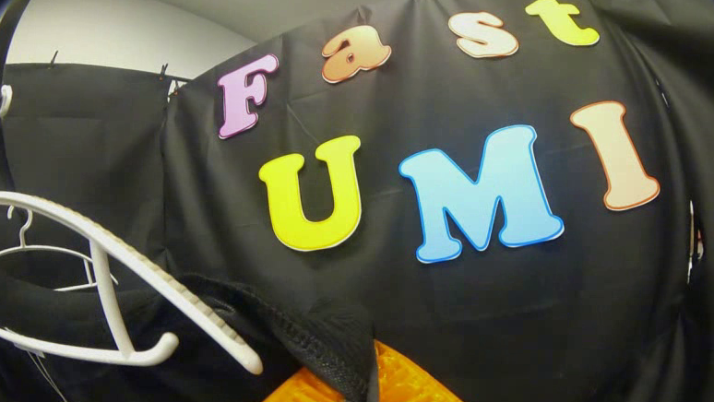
Query: Estimate the distance from the camera to the point at x=439, y=163. Give it in cm. No need to be exact.
Result: 67 centimeters
Query: Estimate the distance from the camera to the point at x=433, y=338. Give it in cm. No need to be exact.
Result: 59 centimeters
Query: Estimate the distance from the camera to the point at x=127, y=210. Give it in cm. No need to be exact.
Result: 93 centimeters
